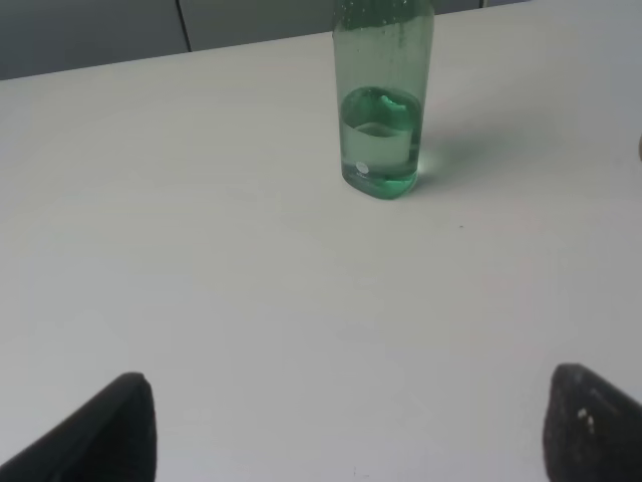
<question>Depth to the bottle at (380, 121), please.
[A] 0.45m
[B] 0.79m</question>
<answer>[A] 0.45m</answer>
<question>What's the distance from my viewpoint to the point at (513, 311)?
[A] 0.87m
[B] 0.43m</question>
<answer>[B] 0.43m</answer>
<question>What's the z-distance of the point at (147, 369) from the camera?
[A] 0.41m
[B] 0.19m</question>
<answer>[A] 0.41m</answer>
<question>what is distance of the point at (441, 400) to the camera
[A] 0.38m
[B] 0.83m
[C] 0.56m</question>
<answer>[A] 0.38m</answer>
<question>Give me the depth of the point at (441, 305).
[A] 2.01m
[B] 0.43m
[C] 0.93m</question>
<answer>[B] 0.43m</answer>
